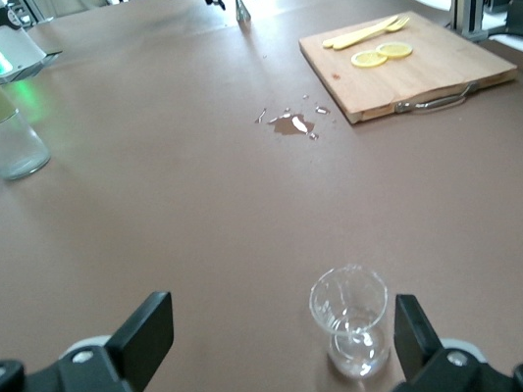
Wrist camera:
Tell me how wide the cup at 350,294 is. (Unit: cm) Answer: 4.6 centimetres
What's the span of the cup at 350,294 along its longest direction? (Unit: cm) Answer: 8.3 centimetres
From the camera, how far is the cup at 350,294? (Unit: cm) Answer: 29.6 centimetres
